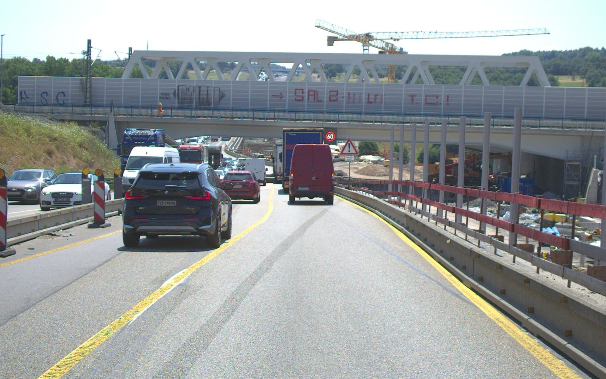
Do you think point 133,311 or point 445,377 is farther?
point 133,311

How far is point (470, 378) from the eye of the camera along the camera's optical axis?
803cm

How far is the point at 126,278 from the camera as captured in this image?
48.0ft

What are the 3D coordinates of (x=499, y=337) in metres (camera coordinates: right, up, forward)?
(1.80, -1.37, 9.84)

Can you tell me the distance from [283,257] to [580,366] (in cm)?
1026

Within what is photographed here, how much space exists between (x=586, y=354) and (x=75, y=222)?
65.2ft

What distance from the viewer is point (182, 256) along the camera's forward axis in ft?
60.3

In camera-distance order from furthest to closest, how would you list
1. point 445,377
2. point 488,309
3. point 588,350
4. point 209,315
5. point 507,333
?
point 488,309
point 209,315
point 507,333
point 588,350
point 445,377

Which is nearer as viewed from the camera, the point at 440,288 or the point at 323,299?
the point at 323,299

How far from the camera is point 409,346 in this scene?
30.3ft

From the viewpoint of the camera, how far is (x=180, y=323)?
10494 millimetres

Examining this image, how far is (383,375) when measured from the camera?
26.3 feet

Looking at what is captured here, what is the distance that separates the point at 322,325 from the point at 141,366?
269 centimetres

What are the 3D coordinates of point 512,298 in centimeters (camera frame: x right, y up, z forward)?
(231, -122, 1181)

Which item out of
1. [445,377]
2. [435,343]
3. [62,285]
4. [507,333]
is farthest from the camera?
[62,285]

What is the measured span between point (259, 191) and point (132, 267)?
30.7 m

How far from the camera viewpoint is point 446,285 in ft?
46.9

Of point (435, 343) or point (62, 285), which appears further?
point (62, 285)

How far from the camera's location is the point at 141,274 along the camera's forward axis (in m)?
15.1

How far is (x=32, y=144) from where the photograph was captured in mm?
77330

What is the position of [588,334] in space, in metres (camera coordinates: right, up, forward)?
(2.28, -1.17, 8.56)

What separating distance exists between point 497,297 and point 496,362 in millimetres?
3726

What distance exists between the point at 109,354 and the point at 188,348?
703 mm
